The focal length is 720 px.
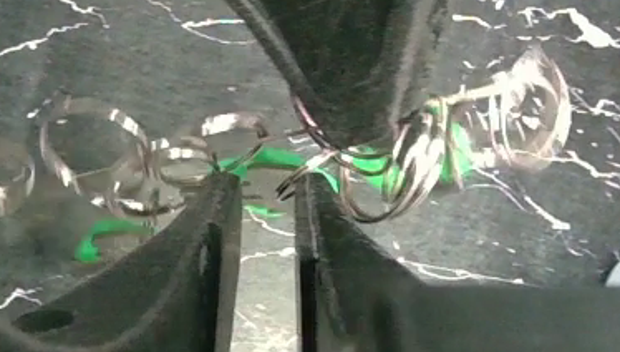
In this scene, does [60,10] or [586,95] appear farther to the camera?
[586,95]

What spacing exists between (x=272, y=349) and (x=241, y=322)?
1.4cm

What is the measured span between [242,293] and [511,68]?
0.520 feet

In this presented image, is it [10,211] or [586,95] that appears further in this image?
[586,95]

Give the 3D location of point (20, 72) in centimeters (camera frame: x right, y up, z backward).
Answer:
(-8.6, 3.1, -21.1)

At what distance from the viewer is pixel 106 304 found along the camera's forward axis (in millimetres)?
82

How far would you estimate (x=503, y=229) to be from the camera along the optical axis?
297 millimetres

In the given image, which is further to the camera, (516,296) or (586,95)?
(586,95)

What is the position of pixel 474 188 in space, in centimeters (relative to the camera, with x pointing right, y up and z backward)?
(6.7, -0.5, -29.3)

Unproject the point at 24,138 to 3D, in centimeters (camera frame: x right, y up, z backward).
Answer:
(-8.4, 1.1, -20.9)

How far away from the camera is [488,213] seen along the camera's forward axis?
294mm

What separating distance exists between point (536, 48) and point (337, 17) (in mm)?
241

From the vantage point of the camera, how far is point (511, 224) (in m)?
0.30

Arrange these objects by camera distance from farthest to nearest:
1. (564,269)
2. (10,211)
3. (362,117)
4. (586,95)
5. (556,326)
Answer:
(586,95) → (564,269) → (10,211) → (362,117) → (556,326)

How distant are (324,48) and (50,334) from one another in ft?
0.20

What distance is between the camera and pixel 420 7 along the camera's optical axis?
0.10 meters

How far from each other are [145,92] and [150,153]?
2.0cm

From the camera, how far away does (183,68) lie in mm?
237

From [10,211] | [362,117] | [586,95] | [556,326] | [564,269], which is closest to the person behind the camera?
[556,326]

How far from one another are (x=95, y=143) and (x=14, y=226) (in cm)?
3.4

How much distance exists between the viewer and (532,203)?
30.8cm

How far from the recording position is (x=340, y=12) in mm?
106

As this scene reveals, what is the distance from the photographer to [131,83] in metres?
0.23
